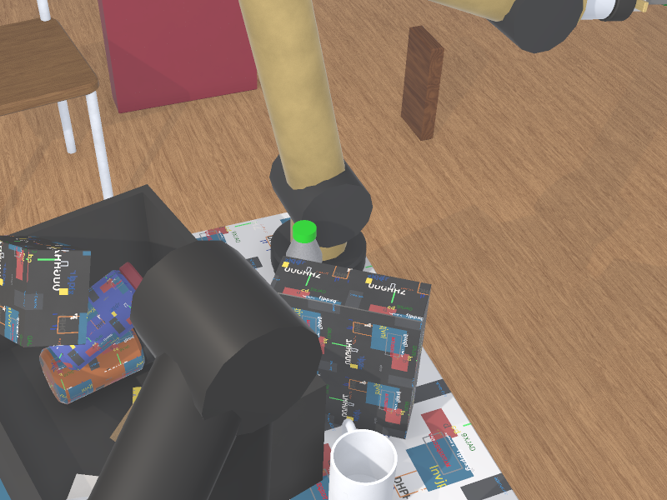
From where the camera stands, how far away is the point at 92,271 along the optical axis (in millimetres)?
1158

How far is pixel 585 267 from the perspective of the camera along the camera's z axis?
251.2 centimetres

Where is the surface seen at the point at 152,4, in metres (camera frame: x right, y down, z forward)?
(-0.572, -0.774, 2.805)

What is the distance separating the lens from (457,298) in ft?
7.87

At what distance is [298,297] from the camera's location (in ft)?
3.12

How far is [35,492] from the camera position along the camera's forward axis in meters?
0.80

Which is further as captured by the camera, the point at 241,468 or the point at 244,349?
the point at 241,468

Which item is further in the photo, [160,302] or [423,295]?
[423,295]

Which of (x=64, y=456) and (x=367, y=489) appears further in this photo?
(x=64, y=456)

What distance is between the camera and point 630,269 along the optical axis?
2510 mm

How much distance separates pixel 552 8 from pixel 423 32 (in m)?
1.71

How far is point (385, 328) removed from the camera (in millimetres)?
950

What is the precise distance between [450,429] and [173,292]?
711 mm

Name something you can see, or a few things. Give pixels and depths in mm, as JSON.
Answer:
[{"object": "box", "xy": [361, 339], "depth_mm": 970}, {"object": "mug", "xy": [362, 465], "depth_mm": 1011}]

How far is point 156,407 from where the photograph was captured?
0.42m

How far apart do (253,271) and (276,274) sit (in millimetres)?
524

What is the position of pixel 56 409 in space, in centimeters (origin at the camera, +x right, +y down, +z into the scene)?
(-33.6, 19.3, 107.8)

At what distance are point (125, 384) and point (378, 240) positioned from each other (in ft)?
4.99
